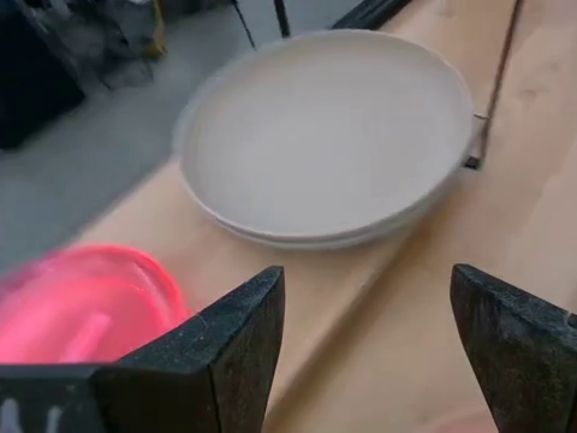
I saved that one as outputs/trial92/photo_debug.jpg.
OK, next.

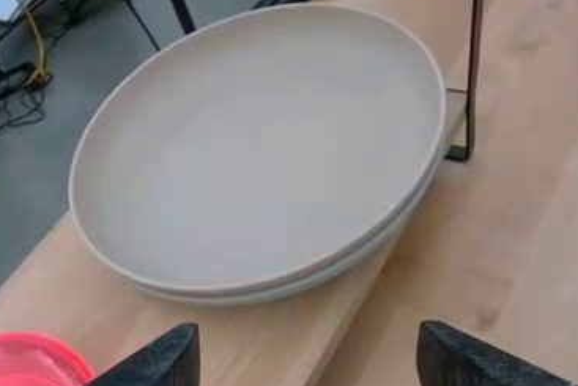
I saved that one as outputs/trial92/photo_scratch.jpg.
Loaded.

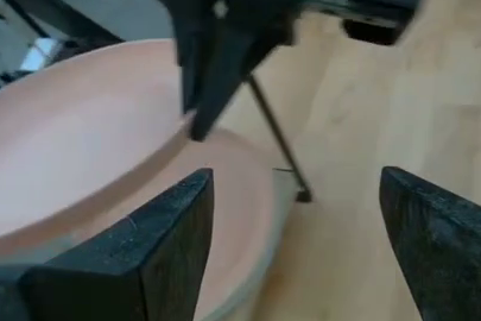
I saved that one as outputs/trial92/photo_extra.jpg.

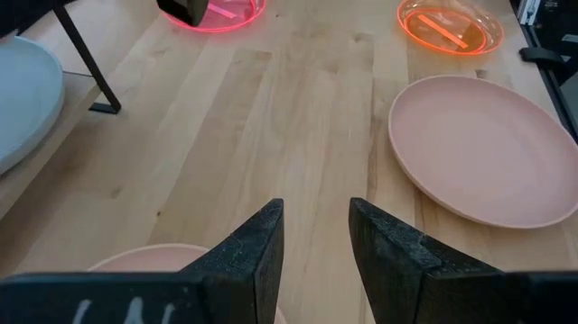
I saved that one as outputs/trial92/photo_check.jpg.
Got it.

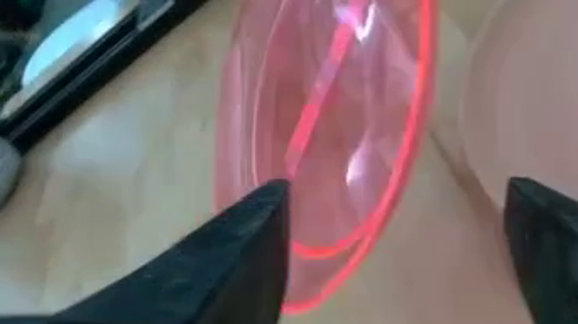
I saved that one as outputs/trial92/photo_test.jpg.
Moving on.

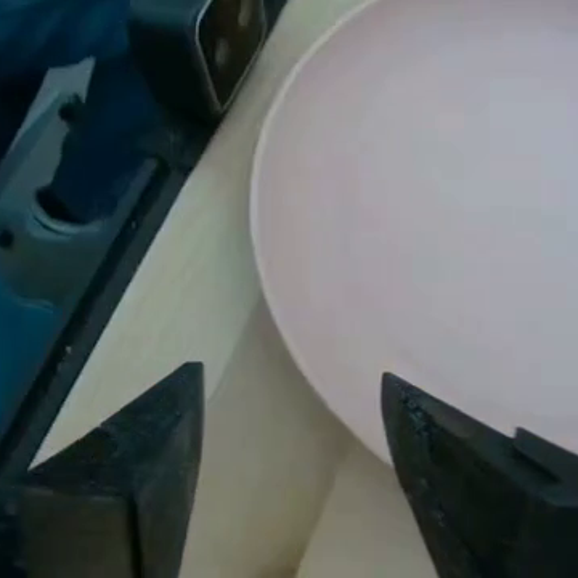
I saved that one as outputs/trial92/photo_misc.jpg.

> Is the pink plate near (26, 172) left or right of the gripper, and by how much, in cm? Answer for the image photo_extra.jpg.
left: 14.9
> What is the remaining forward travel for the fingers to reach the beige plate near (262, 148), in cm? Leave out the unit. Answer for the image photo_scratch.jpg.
18.0
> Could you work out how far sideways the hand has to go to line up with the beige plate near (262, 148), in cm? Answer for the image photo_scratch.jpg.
left: 1.2
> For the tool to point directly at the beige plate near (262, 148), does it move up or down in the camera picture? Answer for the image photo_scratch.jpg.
up
